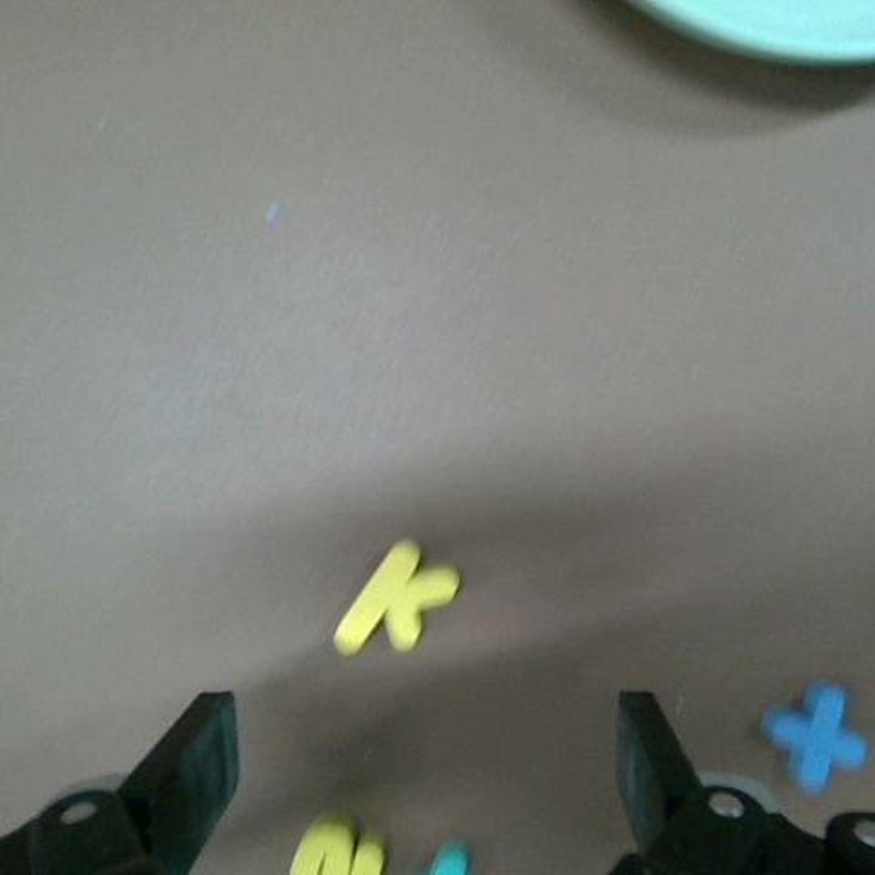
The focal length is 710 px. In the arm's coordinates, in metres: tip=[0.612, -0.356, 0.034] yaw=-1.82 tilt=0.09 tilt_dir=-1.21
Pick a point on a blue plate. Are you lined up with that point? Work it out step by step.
Blue plate: at (804, 31)
Spot straight below the gripper: (426, 649)
Offset right in the picture: about 0.113 m
Offset up in the picture: about 0.178 m
Picture right, in the arm's axes = (cos(yaw), sin(yaw)) = (cos(-1.82), sin(-1.82)) = (-0.247, -0.969)
Picture up, in the arm's axes = (-sin(yaw), cos(yaw)) = (0.969, -0.247)
Move = offset right * picture right + offset up * picture up = 0.113 * (-0.247, -0.969) + 0.178 * (0.969, -0.247) = (0.145, -0.153) m
New position = tip + move = (0.612, -0.356) + (0.145, -0.153) = (0.757, -0.509) m
Distance to move = sqrt(0.145^2 + (-0.153)^2) = 0.211 m
Lined up (within 0.02 m)? 0.211 >= 0.02, so no
